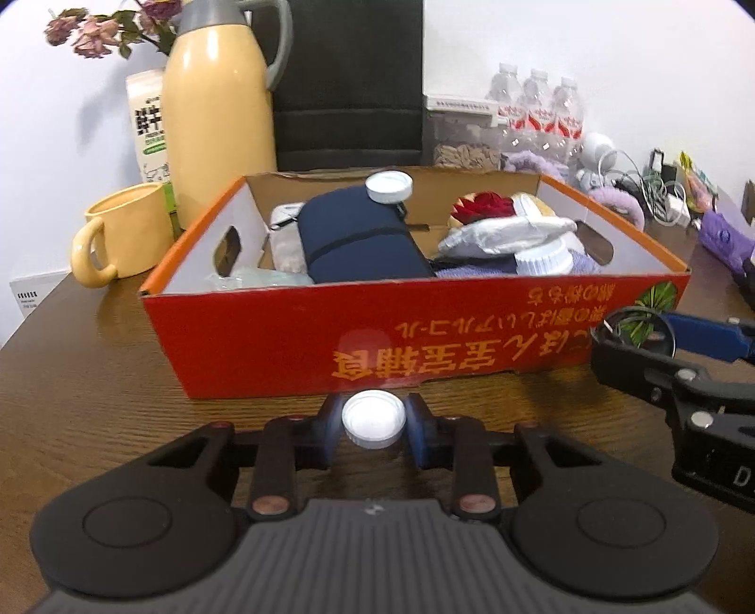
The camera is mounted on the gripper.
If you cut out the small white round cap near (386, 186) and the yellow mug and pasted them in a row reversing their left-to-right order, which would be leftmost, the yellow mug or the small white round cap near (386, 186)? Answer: the small white round cap
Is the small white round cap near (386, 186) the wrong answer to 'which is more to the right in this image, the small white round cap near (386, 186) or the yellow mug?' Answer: no
